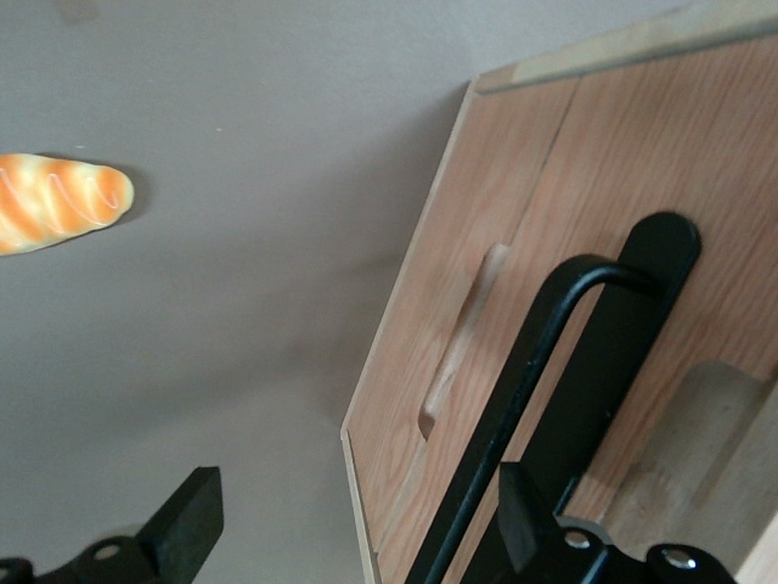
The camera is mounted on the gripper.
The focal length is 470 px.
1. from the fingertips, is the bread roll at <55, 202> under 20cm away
no
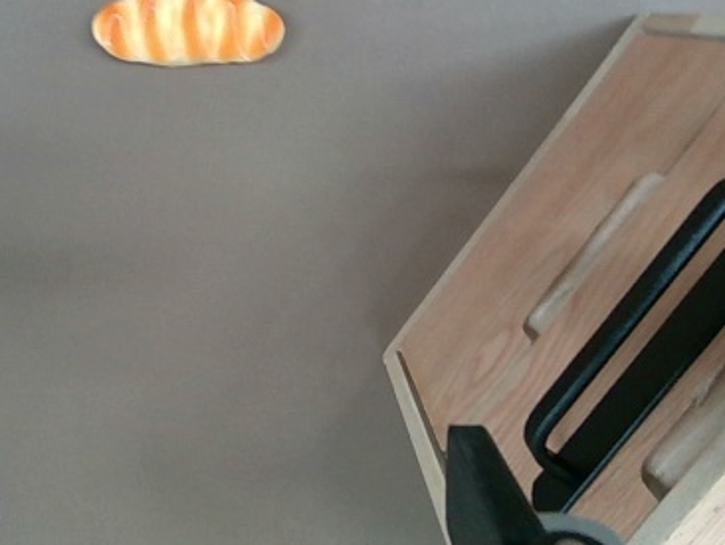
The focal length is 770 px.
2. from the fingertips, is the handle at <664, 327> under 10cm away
no
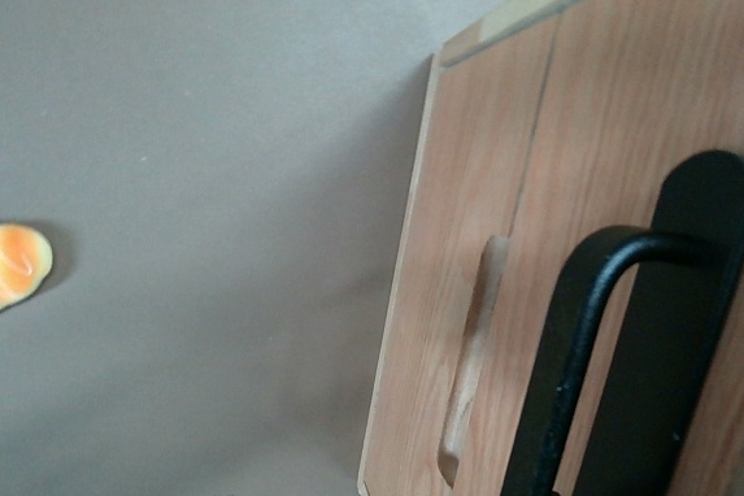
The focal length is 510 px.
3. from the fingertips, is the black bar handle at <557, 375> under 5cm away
no
